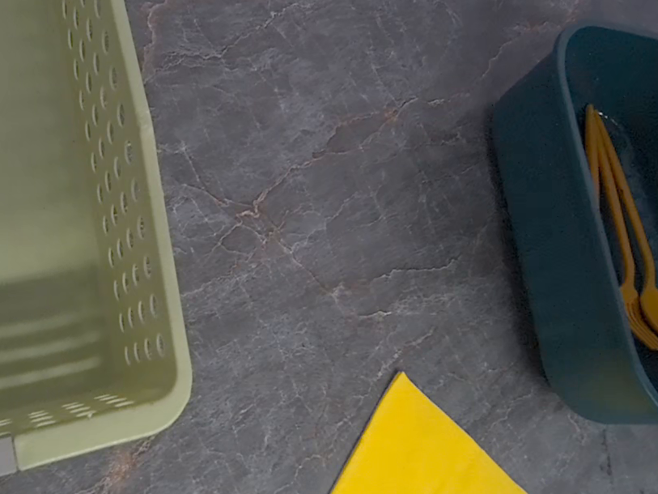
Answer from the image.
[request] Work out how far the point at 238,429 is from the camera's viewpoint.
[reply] 0.284 m
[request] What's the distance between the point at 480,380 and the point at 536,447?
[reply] 0.060 m
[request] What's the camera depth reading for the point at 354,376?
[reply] 0.332 m
